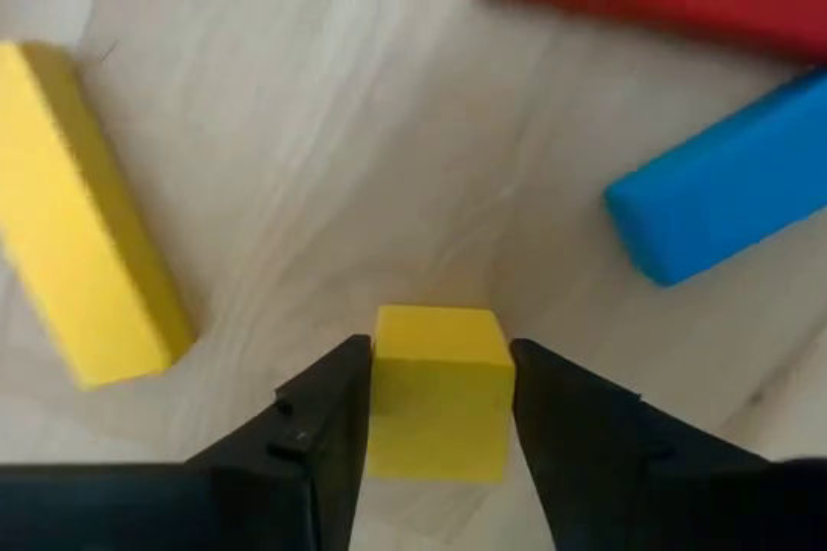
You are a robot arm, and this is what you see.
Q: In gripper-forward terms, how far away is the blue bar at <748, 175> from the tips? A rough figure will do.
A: 7 mm or so.
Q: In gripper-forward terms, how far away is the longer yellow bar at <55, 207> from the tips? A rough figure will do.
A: 10 mm or so.
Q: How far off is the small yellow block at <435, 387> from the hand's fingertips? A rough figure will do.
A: Distance is 9 mm.
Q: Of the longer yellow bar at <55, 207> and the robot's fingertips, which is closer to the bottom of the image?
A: The robot's fingertips are nearer the bottom of the image than the longer yellow bar at <55, 207>.
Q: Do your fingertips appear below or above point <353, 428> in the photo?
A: In the photo, the fingertips are above point <353, 428>.
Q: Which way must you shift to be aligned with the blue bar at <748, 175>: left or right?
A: Right, that's it.
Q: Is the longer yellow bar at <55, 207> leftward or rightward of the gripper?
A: Left, that's it.
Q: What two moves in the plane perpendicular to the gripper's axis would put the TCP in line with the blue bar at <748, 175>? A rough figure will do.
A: The sideways and vertical offset from the gripper's axis to the blue bar at <748, 175> is 63 mm right and 41 mm up.
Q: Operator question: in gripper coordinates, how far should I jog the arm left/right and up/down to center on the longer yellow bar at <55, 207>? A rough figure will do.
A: It's 85 mm left and 34 mm up in the gripper's frame.
